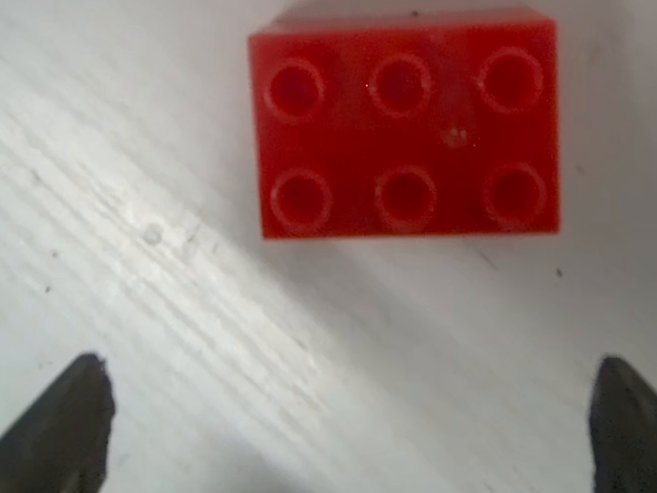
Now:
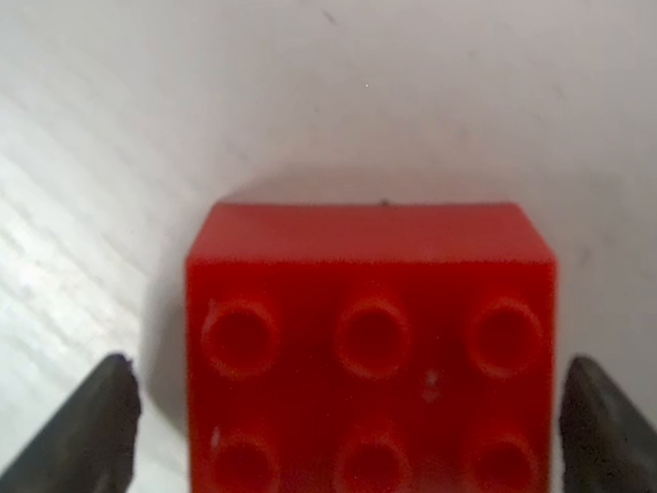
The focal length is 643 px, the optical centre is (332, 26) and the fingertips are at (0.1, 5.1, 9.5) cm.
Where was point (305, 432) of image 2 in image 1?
[351, 171]
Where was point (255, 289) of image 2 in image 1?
[304, 51]
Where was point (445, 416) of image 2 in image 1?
[465, 157]
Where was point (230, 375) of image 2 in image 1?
[288, 120]
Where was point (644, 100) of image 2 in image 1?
out of view
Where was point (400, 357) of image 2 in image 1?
[424, 98]
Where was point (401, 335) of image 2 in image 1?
[423, 80]
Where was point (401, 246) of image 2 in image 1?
[424, 20]
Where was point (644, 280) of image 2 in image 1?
[646, 70]
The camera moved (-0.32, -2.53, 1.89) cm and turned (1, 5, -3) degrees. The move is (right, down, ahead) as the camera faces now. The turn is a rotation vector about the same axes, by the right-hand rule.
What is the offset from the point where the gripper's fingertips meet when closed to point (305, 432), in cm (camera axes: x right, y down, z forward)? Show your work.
Same point in image 1: (351, 171)
Lens distortion: small
With the camera's turn undone = (351, 171) rotated by (-1, -5, 3) degrees = (287, 182)
Shift in y = 182 − 432 = -250 px
Pixels from centre = 182 − 26 = 156 px
Depth = (focal length × move down − pixels from centre × move ahead) / shift = (643 × (-2.53) − 156 × 1.89) / (-250) = (-1626.79 − 294.84) / (-250) = -1921.63 / (-250) = 7.7 cm
Right of the camera ≈ -0.3 cm
Down from the camera ≈ 4.5 cm
Offset = (right, down, depth) − fingertips = (-0.3, 4.5, 7.7) − (0.1, 5.1, 9.5) = (-0.4, -0.6, -1.8) cm
Between the fingers? maybe
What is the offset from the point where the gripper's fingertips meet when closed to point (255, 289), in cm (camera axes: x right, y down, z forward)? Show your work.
Same point in image 1: (304, 51)
Lens distortion: small
With the camera's turn undone = (304, 51) rotated by (-1, -5, 3) degrees = (246, 59)
Shift in y = 59 − 289 = -230 px
Pixels from centre = 59 − 26 = 33 px
Depth = (focal length × move down − pixels from centre × move ahead) / shift = (643 × (-2.53) − 33 × 1.89) / (-230) = (-1626.79 − 62.37) / (-230) = -1689.16 / (-230) = 7.3 cm
Right of the camera ≈ -0.9 cm
Down from the camera ≈ 2.8 cm
Offset = (right, down, depth) − fingertips = (-0.9, 2.8, 7.3) − (0.1, 5.1, 9.5) = (-1.0, -2.3, -2.2) cm
Between the fingers? no
